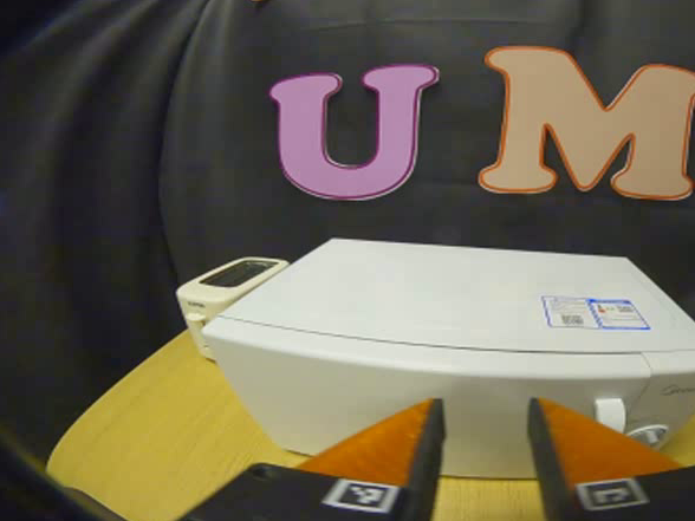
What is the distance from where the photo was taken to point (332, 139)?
2.054ft

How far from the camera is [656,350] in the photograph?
0.19 metres

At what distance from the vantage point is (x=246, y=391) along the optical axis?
0.31m

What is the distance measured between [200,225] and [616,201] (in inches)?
31.26

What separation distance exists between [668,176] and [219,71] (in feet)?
2.83

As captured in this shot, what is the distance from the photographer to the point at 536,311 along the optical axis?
275 mm

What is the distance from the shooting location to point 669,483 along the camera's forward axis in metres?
0.05

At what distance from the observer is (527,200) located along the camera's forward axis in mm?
519

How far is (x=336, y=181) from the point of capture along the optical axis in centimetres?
65.0

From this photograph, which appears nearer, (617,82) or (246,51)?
(617,82)

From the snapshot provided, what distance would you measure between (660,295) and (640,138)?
31.6 centimetres

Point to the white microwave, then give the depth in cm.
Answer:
(467, 360), 22.4 cm

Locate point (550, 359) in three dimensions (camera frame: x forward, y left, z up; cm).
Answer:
(20.9, -12.6, -7.5)

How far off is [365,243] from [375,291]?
6.40 inches

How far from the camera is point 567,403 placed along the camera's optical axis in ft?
0.67

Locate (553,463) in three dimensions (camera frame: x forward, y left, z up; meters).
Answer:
(0.084, -0.054, -0.070)

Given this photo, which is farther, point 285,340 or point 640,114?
point 640,114
